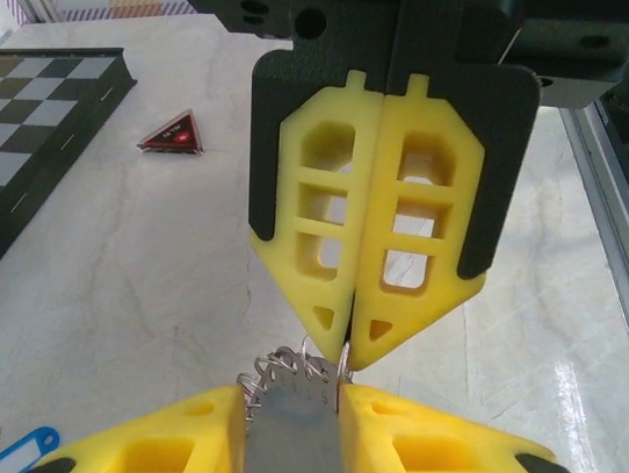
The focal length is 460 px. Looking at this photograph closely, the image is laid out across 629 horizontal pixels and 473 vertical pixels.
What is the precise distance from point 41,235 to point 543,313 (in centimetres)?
38.7

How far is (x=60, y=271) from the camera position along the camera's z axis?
0.34 meters

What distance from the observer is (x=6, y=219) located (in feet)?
1.18

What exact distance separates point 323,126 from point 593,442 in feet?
0.79

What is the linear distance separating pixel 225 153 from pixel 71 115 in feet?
0.51

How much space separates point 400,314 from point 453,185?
0.098ft

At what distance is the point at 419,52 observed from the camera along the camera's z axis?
0.263 ft

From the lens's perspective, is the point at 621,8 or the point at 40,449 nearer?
the point at 621,8

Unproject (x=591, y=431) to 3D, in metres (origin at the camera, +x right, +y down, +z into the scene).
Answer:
(0.144, 0.101, 0.243)

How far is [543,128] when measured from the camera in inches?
15.71

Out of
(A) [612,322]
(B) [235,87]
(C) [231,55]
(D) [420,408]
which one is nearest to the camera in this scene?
(D) [420,408]

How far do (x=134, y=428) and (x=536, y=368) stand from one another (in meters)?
0.25

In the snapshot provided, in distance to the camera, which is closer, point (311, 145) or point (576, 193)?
point (311, 145)

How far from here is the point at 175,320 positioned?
1.012 feet

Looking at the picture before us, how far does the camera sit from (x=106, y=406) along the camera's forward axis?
27.2 centimetres

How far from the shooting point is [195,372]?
0.28m

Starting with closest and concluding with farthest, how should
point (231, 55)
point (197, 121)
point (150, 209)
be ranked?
1. point (150, 209)
2. point (197, 121)
3. point (231, 55)

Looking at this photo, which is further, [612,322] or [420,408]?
[612,322]

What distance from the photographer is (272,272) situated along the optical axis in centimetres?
10.3

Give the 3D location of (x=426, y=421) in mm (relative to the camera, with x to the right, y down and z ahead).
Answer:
(18, 30, 75)

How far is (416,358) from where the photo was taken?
277 millimetres

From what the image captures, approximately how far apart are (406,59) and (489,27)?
0.55 inches

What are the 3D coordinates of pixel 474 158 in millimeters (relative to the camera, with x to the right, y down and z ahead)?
(29, -14, 85)
